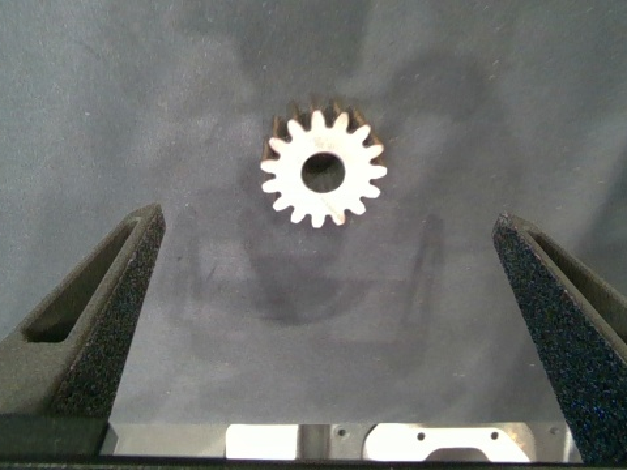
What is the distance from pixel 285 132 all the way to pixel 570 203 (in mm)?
124

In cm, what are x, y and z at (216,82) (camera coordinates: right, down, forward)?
(-3.4, -5.3, 14.7)

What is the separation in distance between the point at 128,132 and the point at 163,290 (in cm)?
7.4

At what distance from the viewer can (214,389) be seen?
0.753 ft

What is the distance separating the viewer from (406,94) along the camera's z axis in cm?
15.4

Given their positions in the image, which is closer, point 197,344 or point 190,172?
point 190,172

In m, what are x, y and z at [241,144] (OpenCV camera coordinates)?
(-0.027, -0.034, 0.159)

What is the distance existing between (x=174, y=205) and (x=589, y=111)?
0.164 metres

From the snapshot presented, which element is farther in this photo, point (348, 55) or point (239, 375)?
point (239, 375)

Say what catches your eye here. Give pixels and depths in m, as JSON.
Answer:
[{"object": "smaller gear", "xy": [323, 170], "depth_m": 0.149}, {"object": "black mat", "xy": [33, 118], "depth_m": 0.147}]

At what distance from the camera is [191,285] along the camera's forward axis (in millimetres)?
191

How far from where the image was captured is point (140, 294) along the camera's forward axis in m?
0.105

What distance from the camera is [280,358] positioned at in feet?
0.722

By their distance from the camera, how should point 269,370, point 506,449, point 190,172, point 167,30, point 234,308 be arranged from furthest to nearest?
1. point 506,449
2. point 269,370
3. point 234,308
4. point 190,172
5. point 167,30

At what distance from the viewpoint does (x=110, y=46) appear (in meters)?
0.138

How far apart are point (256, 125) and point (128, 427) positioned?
196mm

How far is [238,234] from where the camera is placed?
179 mm

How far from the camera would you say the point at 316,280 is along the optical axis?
19.5cm
